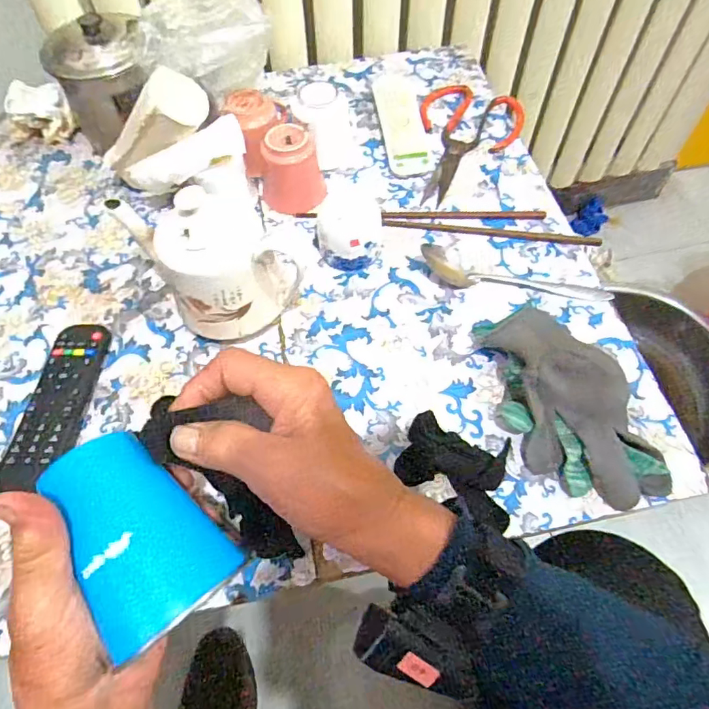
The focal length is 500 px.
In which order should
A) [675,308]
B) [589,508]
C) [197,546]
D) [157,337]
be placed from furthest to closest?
1. [675,308]
2. [157,337]
3. [589,508]
4. [197,546]

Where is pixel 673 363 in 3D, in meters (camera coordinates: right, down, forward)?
(0.613, 0.018, 0.966)

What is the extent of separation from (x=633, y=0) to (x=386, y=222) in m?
0.551

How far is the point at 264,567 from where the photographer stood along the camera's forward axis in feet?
1.162

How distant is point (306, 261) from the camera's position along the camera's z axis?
487 mm

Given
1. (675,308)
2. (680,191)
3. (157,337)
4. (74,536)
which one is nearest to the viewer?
(74,536)

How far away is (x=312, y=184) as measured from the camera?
510 mm

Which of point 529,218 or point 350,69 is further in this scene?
point 350,69

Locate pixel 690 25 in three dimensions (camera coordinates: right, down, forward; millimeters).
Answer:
(511, -500, 764)

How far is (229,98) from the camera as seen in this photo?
50.5 centimetres

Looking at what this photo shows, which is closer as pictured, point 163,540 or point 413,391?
point 163,540

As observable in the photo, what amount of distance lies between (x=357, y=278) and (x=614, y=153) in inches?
29.50

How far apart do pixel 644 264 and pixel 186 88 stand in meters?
1.367

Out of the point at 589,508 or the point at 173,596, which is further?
the point at 589,508

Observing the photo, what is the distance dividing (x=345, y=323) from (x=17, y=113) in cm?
44.1

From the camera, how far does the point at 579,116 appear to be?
0.877m

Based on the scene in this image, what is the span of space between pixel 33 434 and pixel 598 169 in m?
1.021

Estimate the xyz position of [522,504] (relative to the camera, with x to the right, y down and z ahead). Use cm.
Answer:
(12.4, 11.1, 37.1)

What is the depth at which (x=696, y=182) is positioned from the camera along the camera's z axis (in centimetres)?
142.4

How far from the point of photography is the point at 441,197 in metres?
0.525

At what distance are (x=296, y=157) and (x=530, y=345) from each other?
0.282 m

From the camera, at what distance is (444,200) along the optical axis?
52.1 centimetres

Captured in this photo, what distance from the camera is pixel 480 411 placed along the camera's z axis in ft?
1.339
